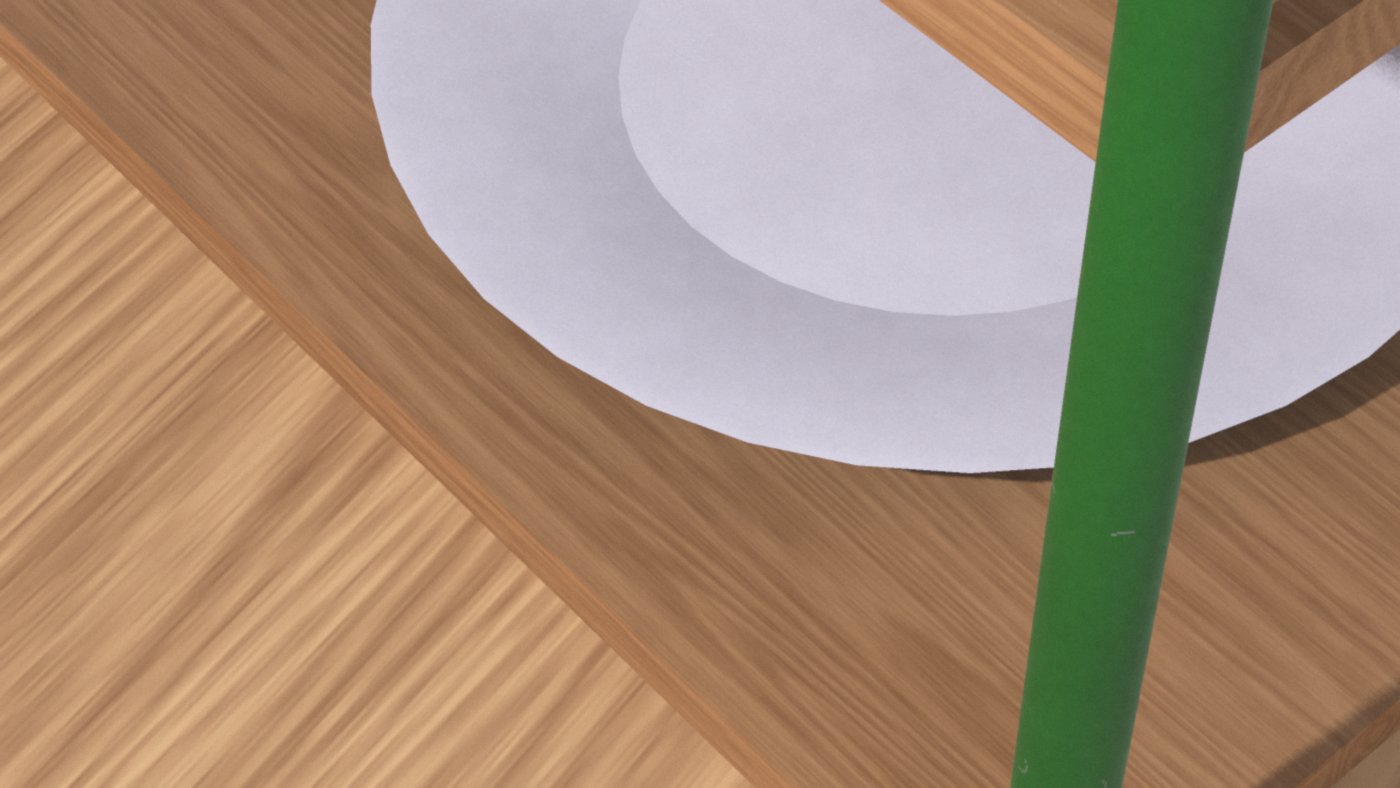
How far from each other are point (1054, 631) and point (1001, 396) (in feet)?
0.420

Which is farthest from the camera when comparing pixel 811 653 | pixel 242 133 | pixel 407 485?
pixel 242 133

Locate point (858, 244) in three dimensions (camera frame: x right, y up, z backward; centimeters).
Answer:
(2.5, 2.4, -47.1)

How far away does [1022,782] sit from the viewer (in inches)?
13.39

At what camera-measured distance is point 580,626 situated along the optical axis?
442 mm

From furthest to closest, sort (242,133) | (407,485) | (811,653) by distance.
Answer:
(242,133) > (407,485) > (811,653)

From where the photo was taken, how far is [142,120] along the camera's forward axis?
49.6 centimetres

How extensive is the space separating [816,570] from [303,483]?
84 mm

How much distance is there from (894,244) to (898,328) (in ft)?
0.066

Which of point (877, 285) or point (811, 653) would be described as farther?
point (877, 285)

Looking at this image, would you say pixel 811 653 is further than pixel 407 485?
No

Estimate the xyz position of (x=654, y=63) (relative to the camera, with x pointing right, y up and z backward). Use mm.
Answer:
(-8, 56, -498)

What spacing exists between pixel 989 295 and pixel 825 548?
0.054 meters

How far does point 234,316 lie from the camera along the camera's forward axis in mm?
482

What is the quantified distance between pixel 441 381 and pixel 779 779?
0.088m

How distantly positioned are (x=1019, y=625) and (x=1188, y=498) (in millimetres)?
36

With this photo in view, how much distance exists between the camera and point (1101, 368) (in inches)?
11.02

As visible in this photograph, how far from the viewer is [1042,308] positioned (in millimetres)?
462

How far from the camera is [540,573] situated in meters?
0.446

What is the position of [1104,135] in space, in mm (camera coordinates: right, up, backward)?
(36, 23, -261)

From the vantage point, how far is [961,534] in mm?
439

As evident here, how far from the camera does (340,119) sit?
0.496 m
